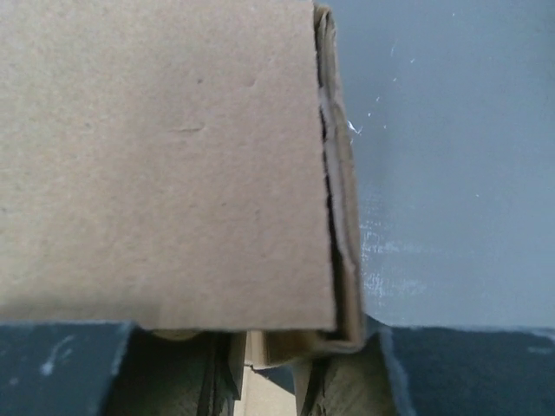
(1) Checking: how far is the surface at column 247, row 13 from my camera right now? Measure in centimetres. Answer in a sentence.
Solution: In this image, the depth of the surface at column 247, row 13 is roughly 6.9 centimetres.
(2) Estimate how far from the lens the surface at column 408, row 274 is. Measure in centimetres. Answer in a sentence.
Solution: In this image, the depth of the surface at column 408, row 274 is roughly 22.7 centimetres.
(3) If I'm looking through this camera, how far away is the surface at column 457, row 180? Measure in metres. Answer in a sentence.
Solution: The surface at column 457, row 180 is at a depth of 0.227 metres.
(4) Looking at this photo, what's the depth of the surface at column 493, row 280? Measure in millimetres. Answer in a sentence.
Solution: The surface at column 493, row 280 has a depth from the camera of 228 millimetres.
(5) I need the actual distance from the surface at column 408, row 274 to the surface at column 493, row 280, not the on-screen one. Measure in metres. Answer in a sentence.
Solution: The surface at column 493, row 280 lies at a distance from the surface at column 408, row 274 of about 0.059 metres.
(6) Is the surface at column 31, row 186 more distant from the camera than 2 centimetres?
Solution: yes
